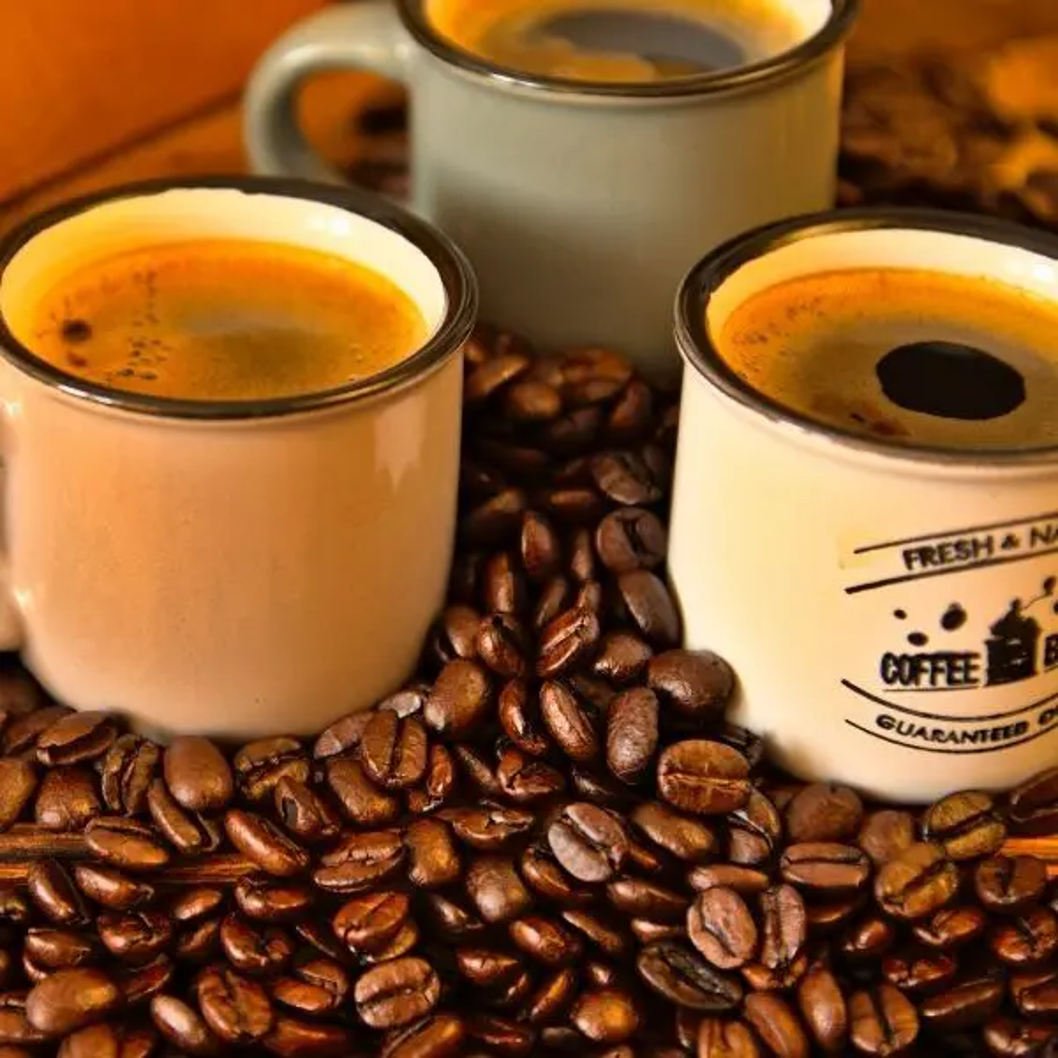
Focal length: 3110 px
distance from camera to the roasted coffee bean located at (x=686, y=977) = 37.3cm.
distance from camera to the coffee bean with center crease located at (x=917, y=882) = 38.0cm.
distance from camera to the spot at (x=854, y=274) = 41.9cm.
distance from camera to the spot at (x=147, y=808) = 38.6cm.
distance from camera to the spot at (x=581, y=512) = 41.9cm.
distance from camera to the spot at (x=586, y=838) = 37.8cm.
